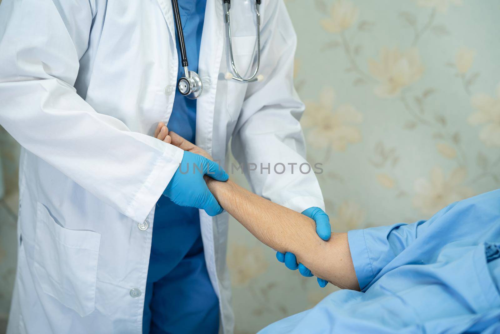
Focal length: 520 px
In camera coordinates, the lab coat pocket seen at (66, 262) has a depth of 92.5 centimetres.
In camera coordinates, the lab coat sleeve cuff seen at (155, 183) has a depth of 84.3 centimetres.
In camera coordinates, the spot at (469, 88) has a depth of 121.7 centimetres.
